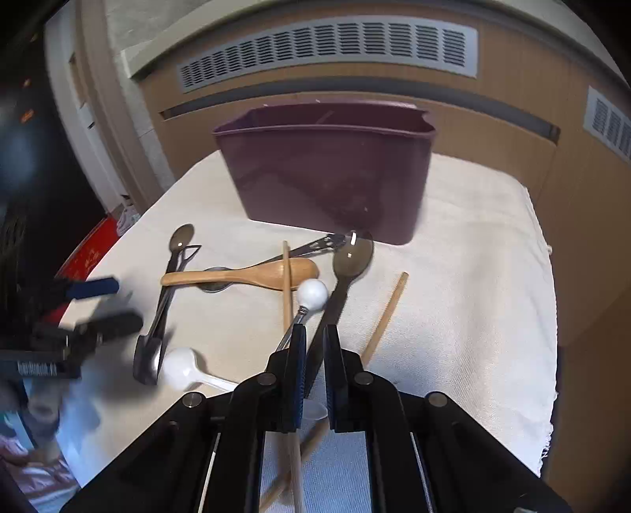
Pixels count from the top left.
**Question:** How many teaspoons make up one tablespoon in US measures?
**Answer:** Three teaspoons

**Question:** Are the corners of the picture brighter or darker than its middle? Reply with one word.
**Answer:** Darker

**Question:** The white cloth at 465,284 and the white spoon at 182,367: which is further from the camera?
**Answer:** The white cloth

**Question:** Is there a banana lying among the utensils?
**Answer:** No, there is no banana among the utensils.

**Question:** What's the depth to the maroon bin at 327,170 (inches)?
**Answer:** 6.7 in

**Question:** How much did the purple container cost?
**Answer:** I can't tell its price from the photo.

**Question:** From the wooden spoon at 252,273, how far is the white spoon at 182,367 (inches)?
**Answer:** 3.7 in

